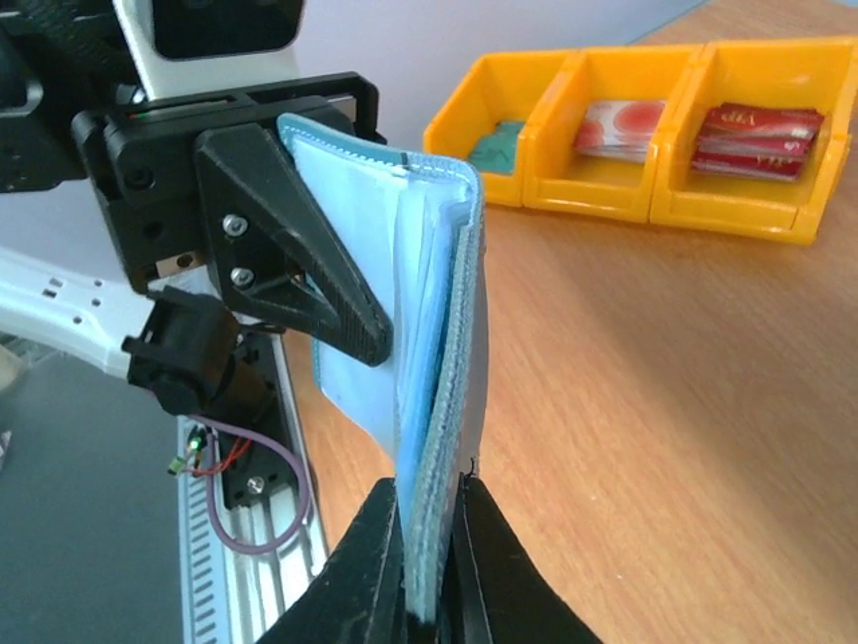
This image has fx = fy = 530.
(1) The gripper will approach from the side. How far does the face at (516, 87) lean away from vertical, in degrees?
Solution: 10°
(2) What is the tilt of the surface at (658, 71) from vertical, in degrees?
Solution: 5°
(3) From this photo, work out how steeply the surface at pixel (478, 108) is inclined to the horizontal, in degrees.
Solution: 86°
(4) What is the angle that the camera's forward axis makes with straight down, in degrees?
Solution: 41°
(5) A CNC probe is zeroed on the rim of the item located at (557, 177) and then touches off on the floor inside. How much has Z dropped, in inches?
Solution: 3 inches
